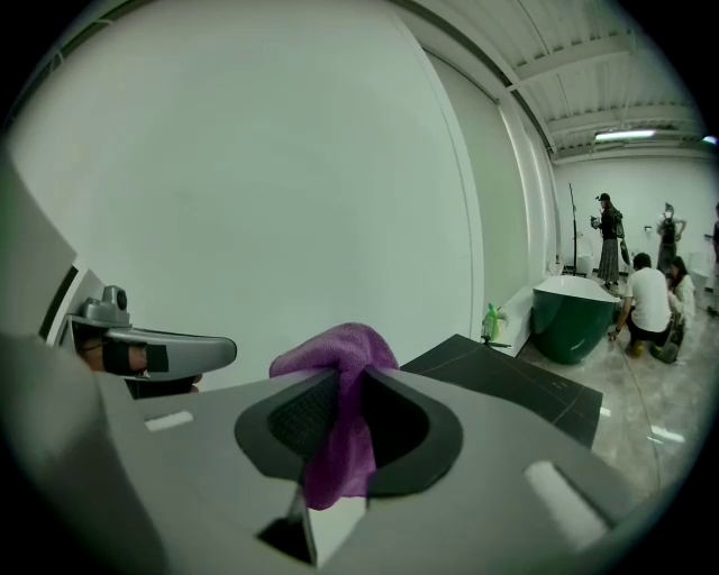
**Estimate the distance between the camera and the surface at (257,310). [cm] Digits only.**
30

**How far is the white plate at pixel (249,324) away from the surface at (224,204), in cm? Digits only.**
White plate not found.

**The surface at (336,336) is how far from the surface at (375,188), in cm? Digits only.**
37

